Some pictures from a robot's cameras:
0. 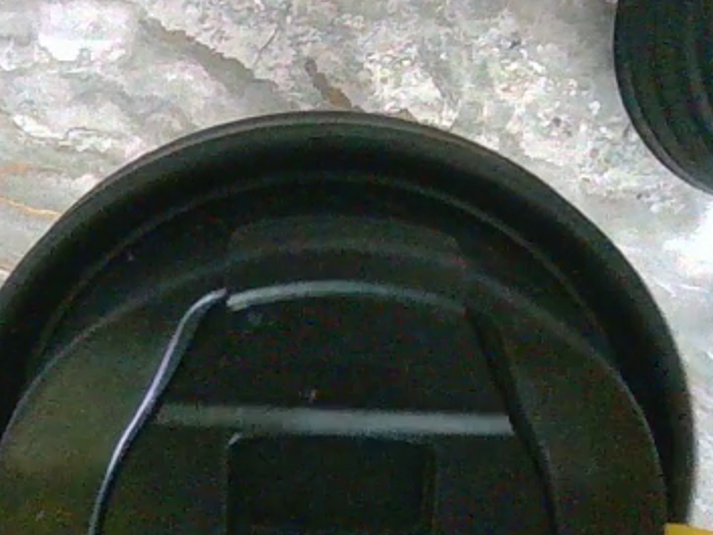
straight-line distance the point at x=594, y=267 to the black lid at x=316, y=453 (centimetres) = 4
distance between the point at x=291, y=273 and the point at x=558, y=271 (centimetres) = 3
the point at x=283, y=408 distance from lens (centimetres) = 8
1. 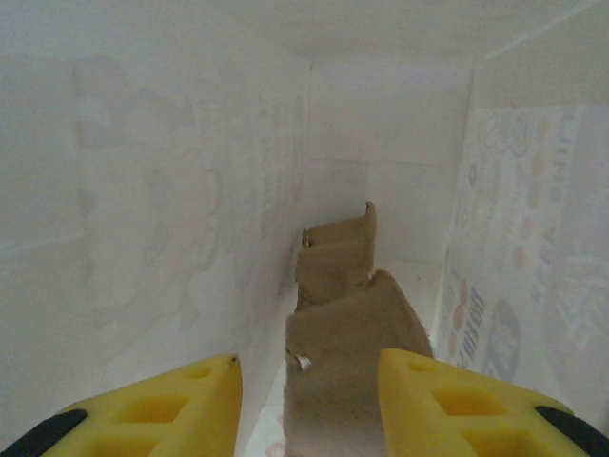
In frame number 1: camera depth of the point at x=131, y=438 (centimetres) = 6
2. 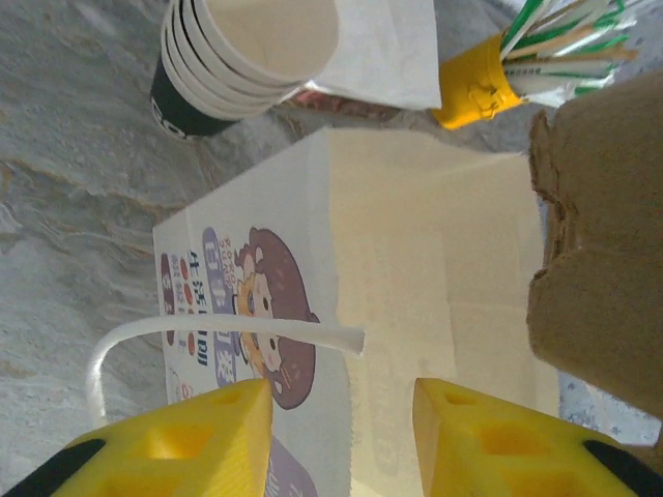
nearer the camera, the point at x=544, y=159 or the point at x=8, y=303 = point at x=544, y=159
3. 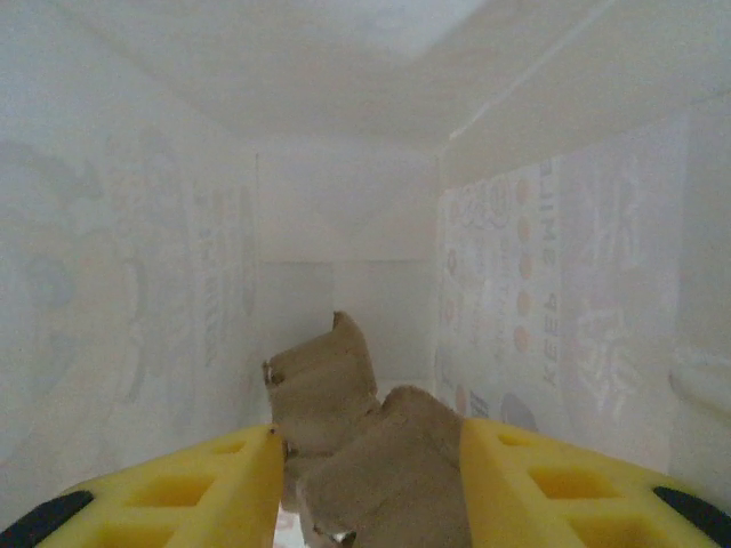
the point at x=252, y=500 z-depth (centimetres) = 7
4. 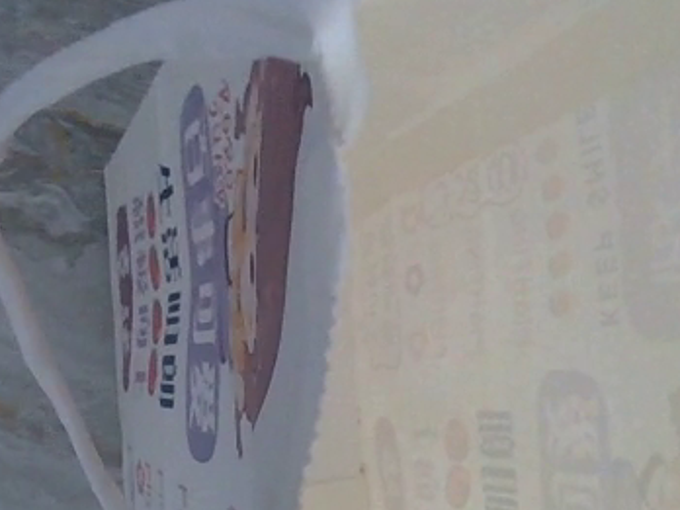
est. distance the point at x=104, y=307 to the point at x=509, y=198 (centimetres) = 18
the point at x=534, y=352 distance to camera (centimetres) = 24
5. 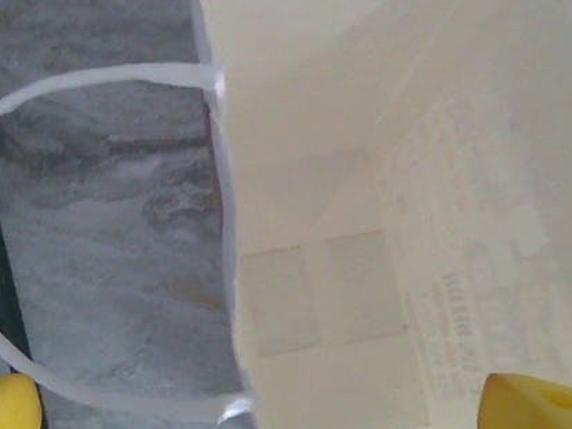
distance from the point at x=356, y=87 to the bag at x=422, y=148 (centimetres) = 5
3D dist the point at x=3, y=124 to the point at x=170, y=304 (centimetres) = 20
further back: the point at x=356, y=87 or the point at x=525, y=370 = point at x=356, y=87
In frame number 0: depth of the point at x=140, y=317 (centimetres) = 7
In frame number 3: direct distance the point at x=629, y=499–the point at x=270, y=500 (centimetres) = 6
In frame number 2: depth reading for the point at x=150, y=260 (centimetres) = 34
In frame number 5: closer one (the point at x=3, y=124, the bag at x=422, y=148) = bag at x=422, y=148
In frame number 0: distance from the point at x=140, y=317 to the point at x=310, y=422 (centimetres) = 2
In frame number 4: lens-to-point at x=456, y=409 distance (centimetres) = 27
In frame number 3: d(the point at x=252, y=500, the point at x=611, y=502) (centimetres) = 5
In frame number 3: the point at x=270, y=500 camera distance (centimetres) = 8
